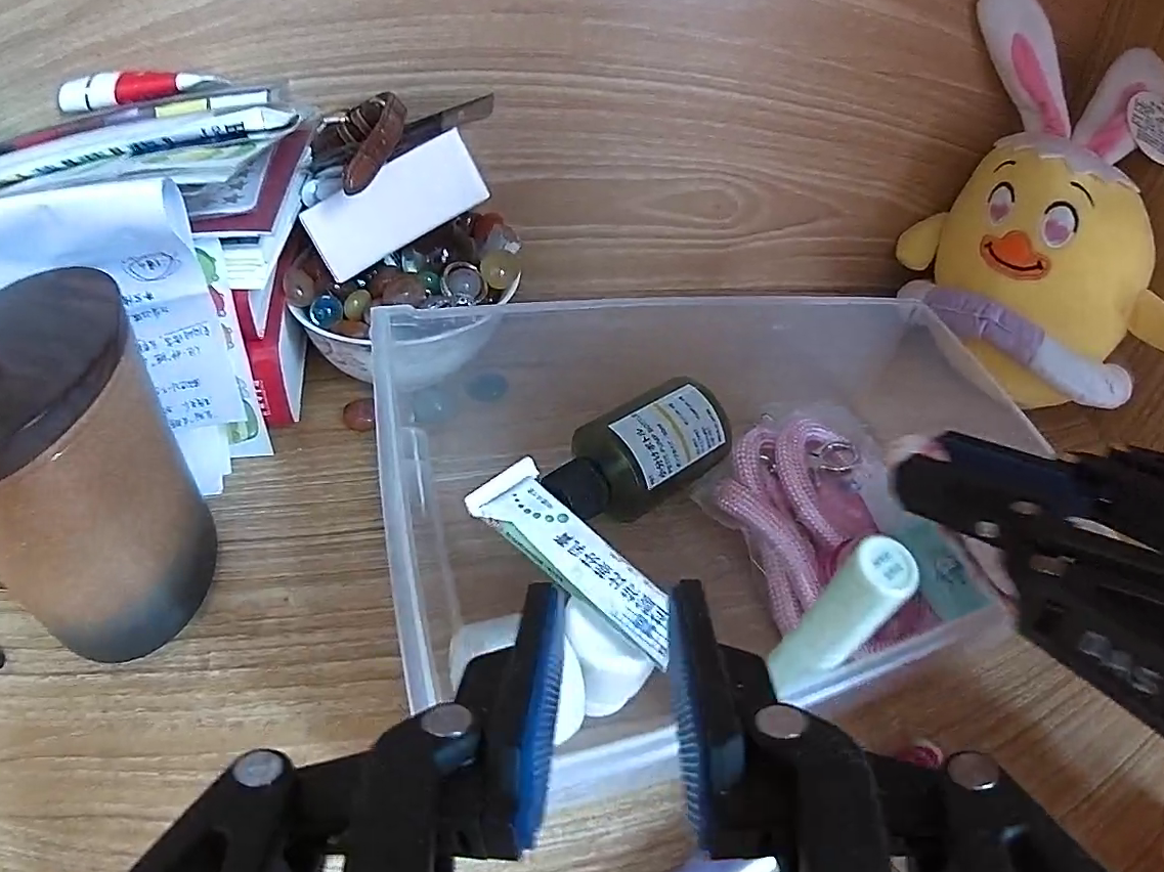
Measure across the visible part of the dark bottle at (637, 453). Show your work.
True size ≈ 3.8 cm
Endpoints: (609, 411), (666, 497)
Size in pixels = √((666 − 609)² + (497 − 411)²) = 103 px
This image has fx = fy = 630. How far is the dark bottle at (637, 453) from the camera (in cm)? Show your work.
Distance from the camera = focal length × true size / size in pixels = 630 × 3.8 / 103 = 23.2 cm
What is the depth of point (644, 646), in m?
0.152
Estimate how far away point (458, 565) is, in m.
0.227
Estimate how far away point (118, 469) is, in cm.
13.3
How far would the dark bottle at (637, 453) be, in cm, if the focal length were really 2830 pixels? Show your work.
Distance from the camera = focal length × true size / size in pixels = 2830 × 3.8 / 103 = 104.4 cm
